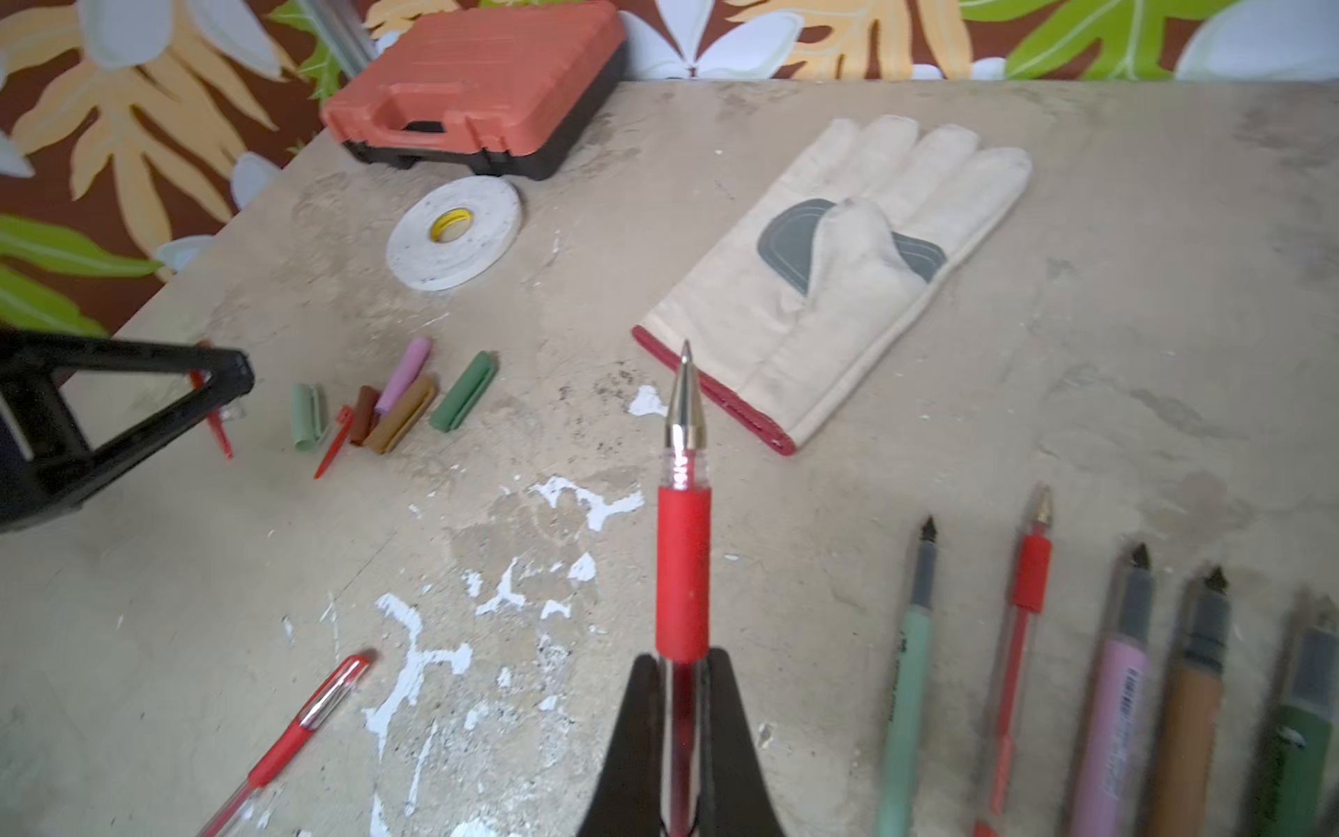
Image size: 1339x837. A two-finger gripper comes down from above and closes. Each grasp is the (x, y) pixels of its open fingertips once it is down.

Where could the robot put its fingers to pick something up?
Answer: [[301, 693], [328, 744]]

